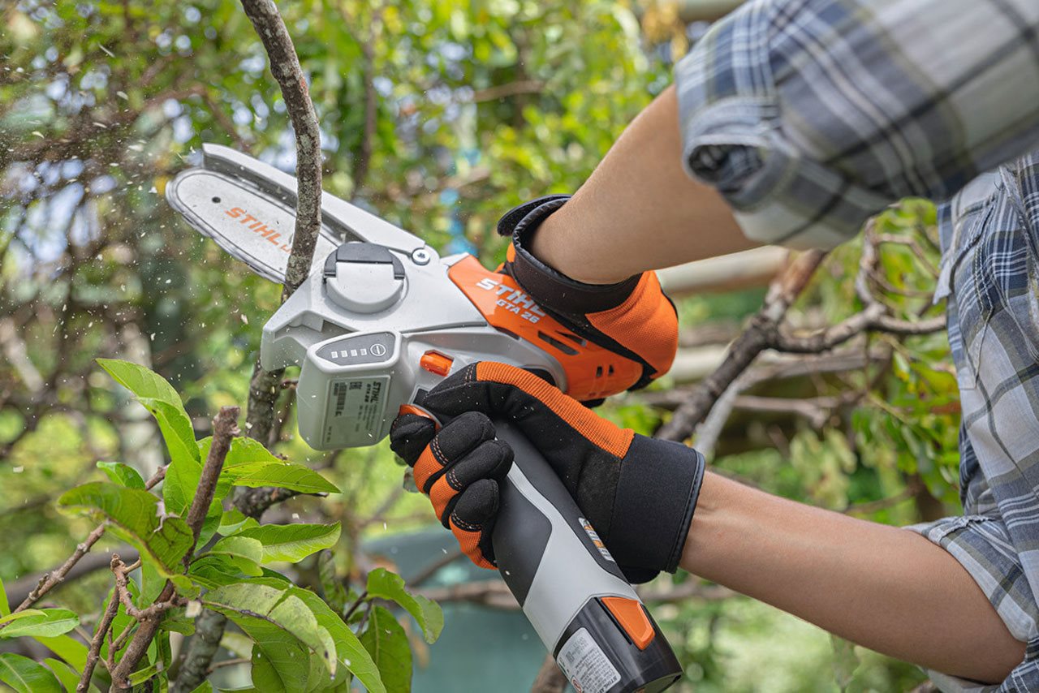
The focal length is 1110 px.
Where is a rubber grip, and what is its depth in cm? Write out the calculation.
Position in the image: (548, 544)
Edges: (500, 419), (572, 615)
Size in the image = √((572 - 500)² + (615 - 419)²) = 209 px
Physical size ≈ 11.0 cm
Distance = focal length × physical size / size in the image = 1110 × 11.0 / 209 = 58.4 cm
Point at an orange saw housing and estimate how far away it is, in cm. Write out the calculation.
Position in the image: (544, 333)
Edges: (452, 266), (627, 389)
Size in the image = √((627 - 452)² + (389 - 266)²) = 214 px
Physical size ≈ 12.5 cm
Distance = focal length × physical size / size in the image = 1110 × 12.5 / 214 = 64.8 cm
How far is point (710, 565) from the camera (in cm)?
61.1
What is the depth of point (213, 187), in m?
0.696
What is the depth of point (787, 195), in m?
0.448
